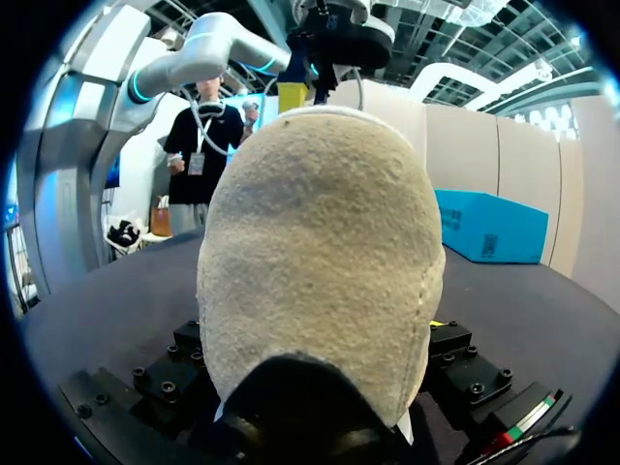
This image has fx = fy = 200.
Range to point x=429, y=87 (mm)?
3225
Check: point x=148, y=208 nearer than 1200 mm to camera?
no
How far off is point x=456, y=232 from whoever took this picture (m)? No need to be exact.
0.40
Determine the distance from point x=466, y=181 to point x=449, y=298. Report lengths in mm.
1906
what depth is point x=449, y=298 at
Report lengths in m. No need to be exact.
0.20
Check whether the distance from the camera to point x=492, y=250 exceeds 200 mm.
yes
